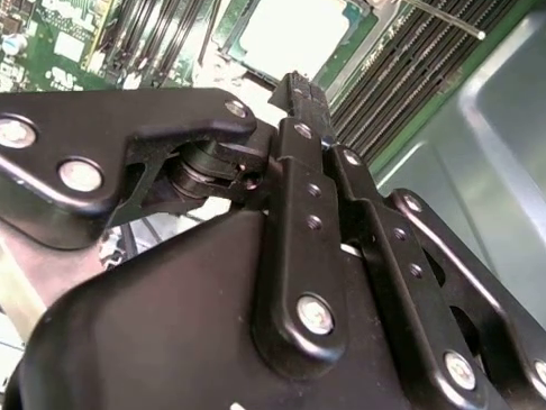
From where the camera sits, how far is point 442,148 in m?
0.23

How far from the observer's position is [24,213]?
6.9cm

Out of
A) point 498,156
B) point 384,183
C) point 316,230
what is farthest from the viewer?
point 384,183

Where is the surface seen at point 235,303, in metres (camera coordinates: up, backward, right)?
(-0.016, -0.073, -0.006)

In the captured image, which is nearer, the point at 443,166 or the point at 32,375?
the point at 32,375

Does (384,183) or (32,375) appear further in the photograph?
(384,183)

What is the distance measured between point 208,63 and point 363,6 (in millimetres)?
81

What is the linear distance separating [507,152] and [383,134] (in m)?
0.07

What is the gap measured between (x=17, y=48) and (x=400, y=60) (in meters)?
0.20

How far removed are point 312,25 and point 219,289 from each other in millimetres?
171

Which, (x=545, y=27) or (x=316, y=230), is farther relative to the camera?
(x=545, y=27)

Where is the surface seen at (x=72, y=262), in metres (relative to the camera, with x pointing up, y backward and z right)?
(-0.010, -0.074, -0.033)

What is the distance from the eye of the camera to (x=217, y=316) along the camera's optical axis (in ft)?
0.23

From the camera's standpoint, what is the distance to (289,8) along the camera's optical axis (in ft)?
0.67

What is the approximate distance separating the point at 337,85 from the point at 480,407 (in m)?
0.19

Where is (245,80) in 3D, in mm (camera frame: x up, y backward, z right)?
(65, -230, -14)

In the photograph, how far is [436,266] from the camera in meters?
0.12

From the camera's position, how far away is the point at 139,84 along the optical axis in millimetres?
223

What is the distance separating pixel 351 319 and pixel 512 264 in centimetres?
11.1

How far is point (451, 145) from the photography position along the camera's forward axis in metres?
0.23

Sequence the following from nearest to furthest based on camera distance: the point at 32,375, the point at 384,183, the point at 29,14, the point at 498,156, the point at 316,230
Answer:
the point at 32,375, the point at 316,230, the point at 498,156, the point at 29,14, the point at 384,183

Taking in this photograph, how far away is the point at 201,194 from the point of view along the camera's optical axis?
0.385ft

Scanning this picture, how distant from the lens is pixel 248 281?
78mm
